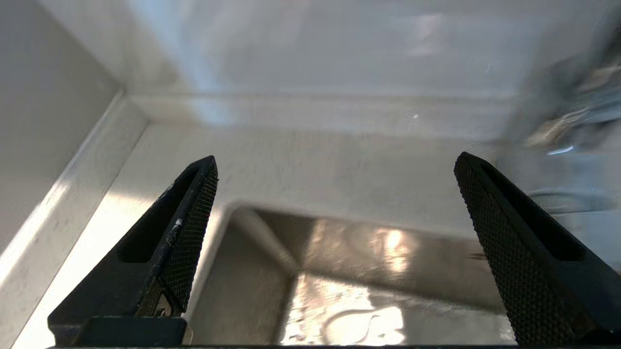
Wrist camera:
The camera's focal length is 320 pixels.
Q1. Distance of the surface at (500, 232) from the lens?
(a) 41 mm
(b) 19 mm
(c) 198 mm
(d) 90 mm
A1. d

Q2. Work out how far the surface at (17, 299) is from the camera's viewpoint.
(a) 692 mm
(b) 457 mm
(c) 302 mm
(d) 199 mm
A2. c

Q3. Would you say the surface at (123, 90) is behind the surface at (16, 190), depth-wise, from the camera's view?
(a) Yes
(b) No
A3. a

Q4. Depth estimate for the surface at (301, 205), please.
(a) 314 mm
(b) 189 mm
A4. a

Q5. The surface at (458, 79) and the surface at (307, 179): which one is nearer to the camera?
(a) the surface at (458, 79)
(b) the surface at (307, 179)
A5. a

